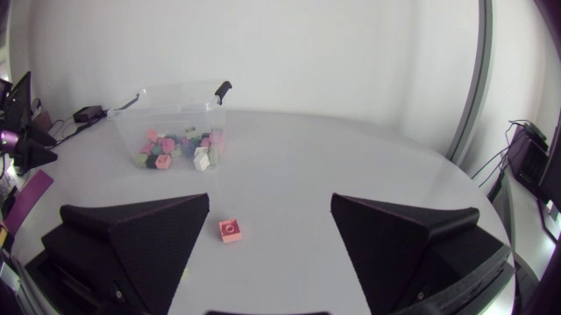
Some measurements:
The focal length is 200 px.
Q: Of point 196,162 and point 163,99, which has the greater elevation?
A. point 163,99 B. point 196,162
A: A
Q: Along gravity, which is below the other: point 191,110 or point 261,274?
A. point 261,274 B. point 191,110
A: A
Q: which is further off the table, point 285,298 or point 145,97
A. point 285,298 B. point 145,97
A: B
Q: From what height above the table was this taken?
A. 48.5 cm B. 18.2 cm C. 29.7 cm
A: C
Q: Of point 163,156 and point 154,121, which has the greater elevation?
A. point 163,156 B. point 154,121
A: B
